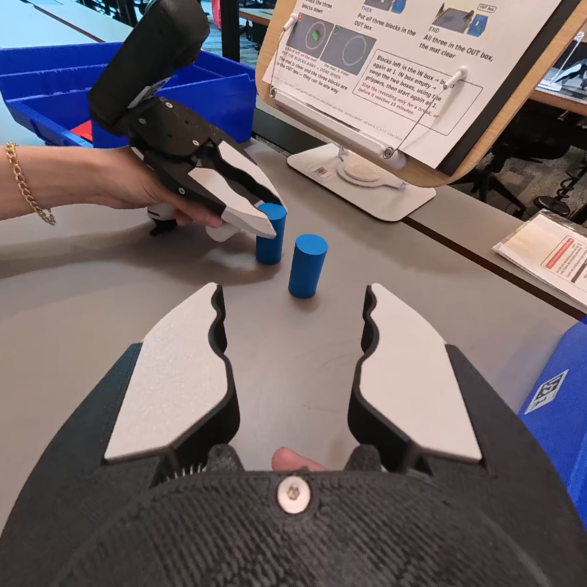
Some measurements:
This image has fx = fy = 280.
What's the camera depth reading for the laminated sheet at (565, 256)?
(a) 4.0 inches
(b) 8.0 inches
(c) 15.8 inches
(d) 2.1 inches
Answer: (c) 15.8 inches
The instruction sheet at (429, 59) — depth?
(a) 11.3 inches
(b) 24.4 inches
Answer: (a) 11.3 inches
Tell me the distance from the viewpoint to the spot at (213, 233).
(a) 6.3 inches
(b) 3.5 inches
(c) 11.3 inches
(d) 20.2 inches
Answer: (c) 11.3 inches
